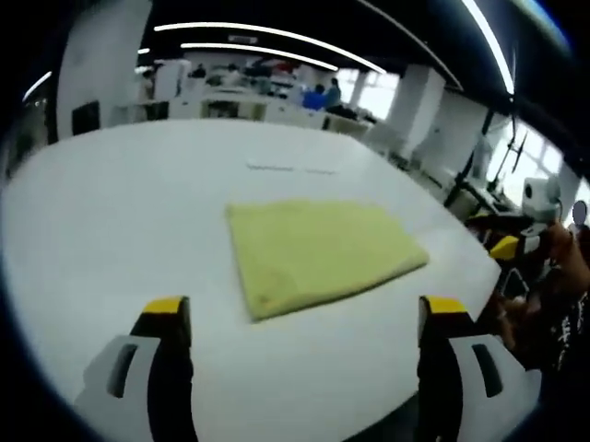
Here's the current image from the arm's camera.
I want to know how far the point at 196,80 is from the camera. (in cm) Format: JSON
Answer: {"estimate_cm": 149.5}
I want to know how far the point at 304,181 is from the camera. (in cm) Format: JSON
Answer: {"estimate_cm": 49.9}
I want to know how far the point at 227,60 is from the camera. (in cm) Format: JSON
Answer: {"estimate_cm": 409.0}
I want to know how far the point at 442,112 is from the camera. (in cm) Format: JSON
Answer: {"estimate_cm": 332.3}
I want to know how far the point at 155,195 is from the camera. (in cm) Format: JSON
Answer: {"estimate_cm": 31.3}
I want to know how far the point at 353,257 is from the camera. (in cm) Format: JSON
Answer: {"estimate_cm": 31.4}
